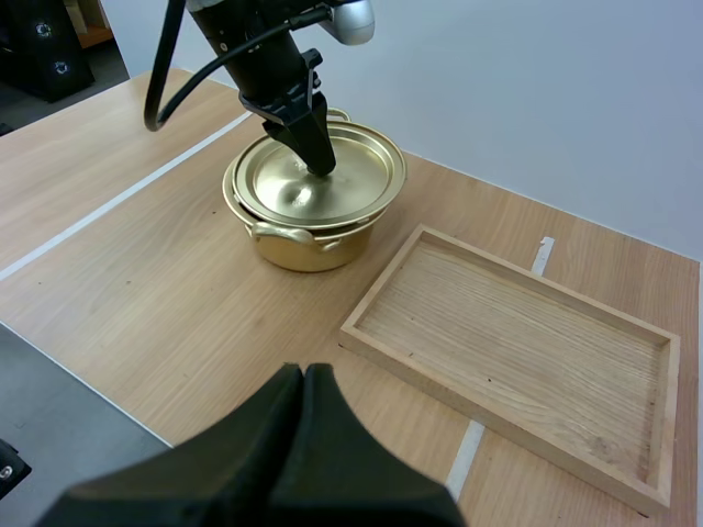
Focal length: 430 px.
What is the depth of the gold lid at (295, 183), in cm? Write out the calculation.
Real span ≈ 16.3 cm
Opposite edges: (238, 198), (402, 157)
Span in the image = sqrt((402 - 238)^2 + (198 - 157)^2) = 169 px
Distance from the camera = focal length * real span / span in the image = 430 * 16.3 / 169 = 41.5 cm
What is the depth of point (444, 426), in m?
0.333
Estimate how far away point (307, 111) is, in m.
0.324
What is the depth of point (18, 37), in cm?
177.3
